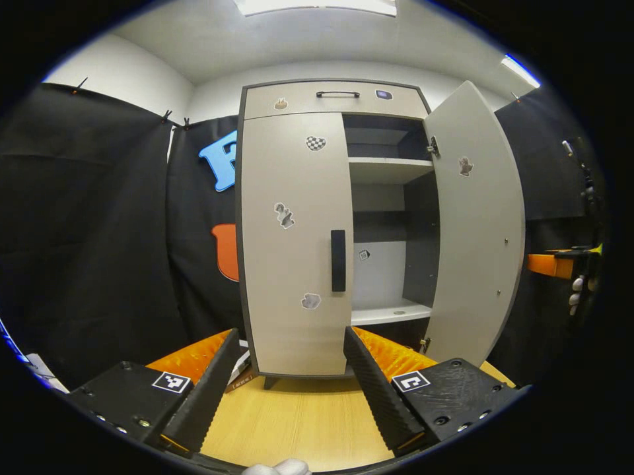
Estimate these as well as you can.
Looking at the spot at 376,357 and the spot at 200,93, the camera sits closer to the spot at 376,357.
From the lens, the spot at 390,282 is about 78.1 cm away.
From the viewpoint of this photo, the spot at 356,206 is 77.1 cm away.
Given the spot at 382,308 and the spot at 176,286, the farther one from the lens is the spot at 176,286.
